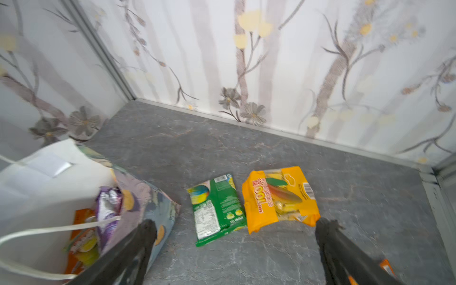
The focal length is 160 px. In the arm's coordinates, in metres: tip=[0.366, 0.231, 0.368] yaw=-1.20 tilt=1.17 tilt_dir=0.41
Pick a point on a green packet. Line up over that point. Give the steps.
Green packet: pixel (216, 209)
Spot straight below the gripper: (245, 269)
Offset right in the picture ≈ -0.066 m
Offset up in the picture ≈ 0.112 m
Picture right, in the arm's axes = (cos(yaw), sin(yaw)) = (cos(-1.20), sin(-1.20)) = (0.362, -0.932)
Picture up, in the arm's axes = (-sin(yaw), cos(yaw)) = (0.932, 0.362)
Move = offset right × picture right + offset up × picture up = -0.066 × (0.362, -0.932) + 0.112 × (0.932, 0.362) = (0.080, 0.102) m
Target = tip + move = (0.366, 0.231) + (0.080, 0.102) = (0.446, 0.333) m
Distance to move = √(0.080² + 0.102²) = 0.130 m
Lined up before the move (within 0.02 m)? 0.130 ≥ 0.02, so no
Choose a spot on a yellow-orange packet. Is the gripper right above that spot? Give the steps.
Yellow-orange packet: pixel (278, 199)
Spot straight below the gripper: (245, 269)
Offset right in the picture ≈ 0.085 m
Offset up in the picture ≈ 0.114 m
Picture right, in the arm's axes = (cos(yaw), sin(yaw)) = (cos(-1.20), sin(-1.20)) = (0.362, -0.932)
Picture up, in the arm's axes = (-sin(yaw), cos(yaw)) = (0.932, 0.362)
Move = offset right × picture right + offset up × picture up = 0.085 × (0.362, -0.932) + 0.114 × (0.932, 0.362) = (0.137, -0.038) m
Target = tip + move = (0.366, 0.231) + (0.137, -0.038) = (0.503, 0.193) m
Distance to move = √(0.137² + (-0.038)²) = 0.142 m
Lined up (within 0.02 m)? 0.142 ≥ 0.02, so no
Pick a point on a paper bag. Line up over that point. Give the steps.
Paper bag: pixel (148, 197)
Spot straight below the gripper: (245, 269)
Offset right in the picture ≈ -0.158 m
Offset up in the picture ≈ 0.083 m
Picture right, in the arm's axes = (cos(yaw), sin(yaw)) = (cos(-1.20), sin(-1.20)) = (0.362, -0.932)
Picture up, in the arm's axes = (-sin(yaw), cos(yaw)) = (0.932, 0.362)
Move = offset right × picture right + offset up × picture up = -0.158 × (0.362, -0.932) + 0.083 × (0.932, 0.362) = (0.020, 0.177) m
Target = tip + move = (0.366, 0.231) + (0.020, 0.177) = (0.386, 0.408) m
Distance to move = √(0.020² + 0.177²) = 0.178 m
Lined up before the move (within 0.02 m)? 0.178 ≥ 0.02, so no
